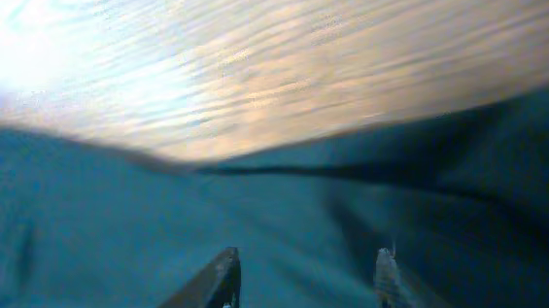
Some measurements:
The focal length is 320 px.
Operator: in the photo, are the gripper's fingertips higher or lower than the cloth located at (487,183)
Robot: lower
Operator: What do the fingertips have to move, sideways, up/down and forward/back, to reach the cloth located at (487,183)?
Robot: 2.8in right, 0.4in up, 1.4in forward
